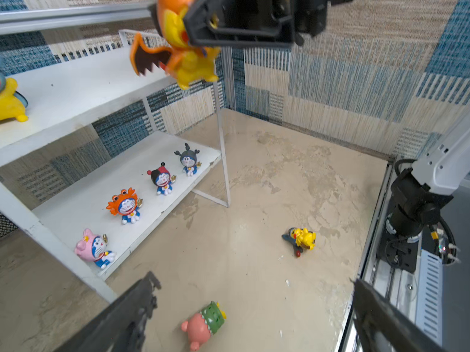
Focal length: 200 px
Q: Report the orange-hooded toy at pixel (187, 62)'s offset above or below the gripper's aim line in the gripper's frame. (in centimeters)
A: up: 9.0 cm
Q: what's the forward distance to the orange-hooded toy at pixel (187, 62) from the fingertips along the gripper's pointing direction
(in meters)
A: 0.100 m
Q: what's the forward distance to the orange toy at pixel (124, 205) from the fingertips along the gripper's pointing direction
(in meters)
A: 0.182 m
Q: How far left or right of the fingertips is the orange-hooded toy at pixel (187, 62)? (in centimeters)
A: left: 4.4 cm
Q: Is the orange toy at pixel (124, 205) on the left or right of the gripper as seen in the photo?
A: left
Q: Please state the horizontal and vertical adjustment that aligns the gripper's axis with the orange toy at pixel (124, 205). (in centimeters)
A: left: 17.9 cm, down: 7.8 cm
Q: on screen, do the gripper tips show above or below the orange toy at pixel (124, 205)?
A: below
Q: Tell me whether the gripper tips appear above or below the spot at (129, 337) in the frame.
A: above
